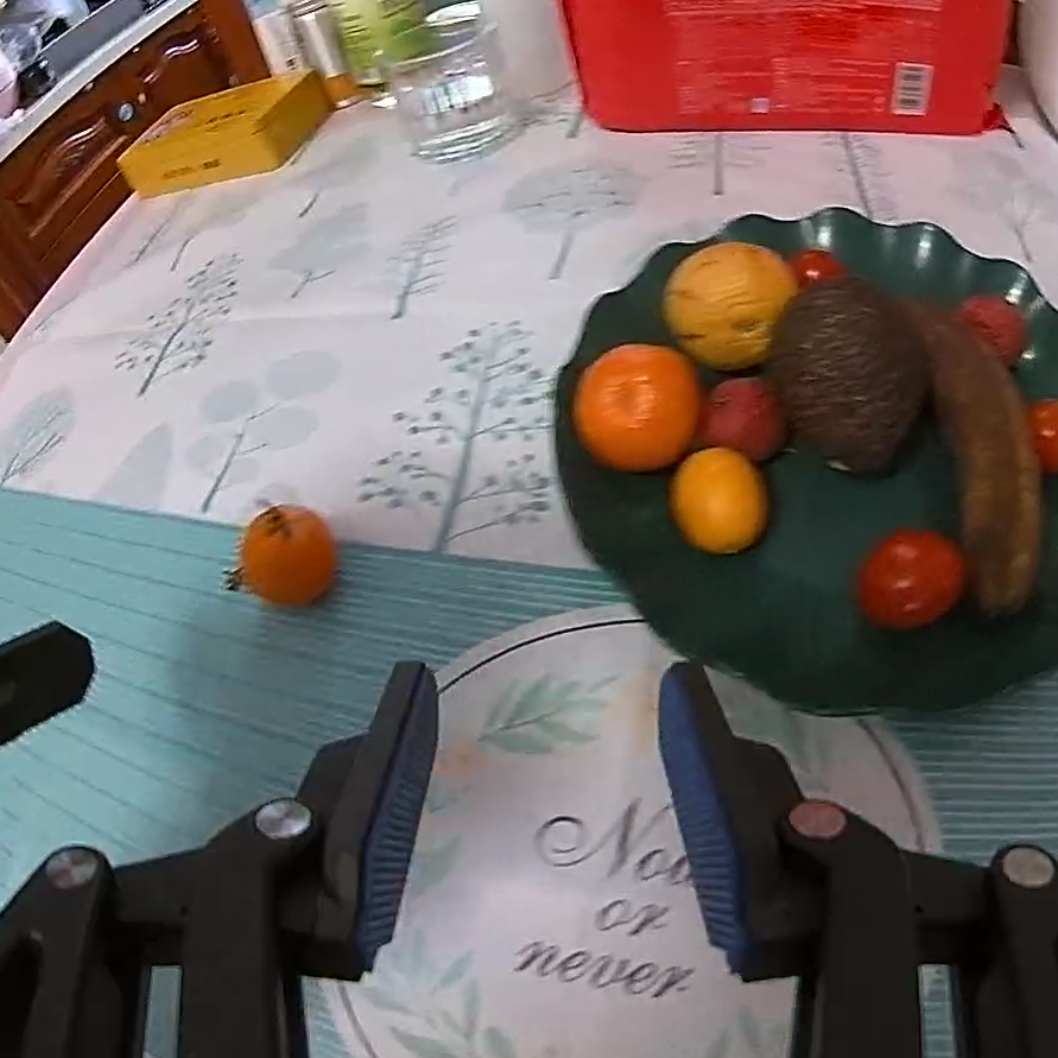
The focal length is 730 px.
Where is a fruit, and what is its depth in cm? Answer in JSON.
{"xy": [639, 396], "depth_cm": 25.1}
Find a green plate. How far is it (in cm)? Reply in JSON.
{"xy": [771, 615], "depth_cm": 22.9}
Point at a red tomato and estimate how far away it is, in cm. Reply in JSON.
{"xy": [910, 583], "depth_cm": 20.8}
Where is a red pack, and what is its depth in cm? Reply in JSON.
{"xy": [711, 10], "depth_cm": 34.3}
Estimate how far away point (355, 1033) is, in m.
0.182
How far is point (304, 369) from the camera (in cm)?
36.2
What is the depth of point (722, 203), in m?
0.377
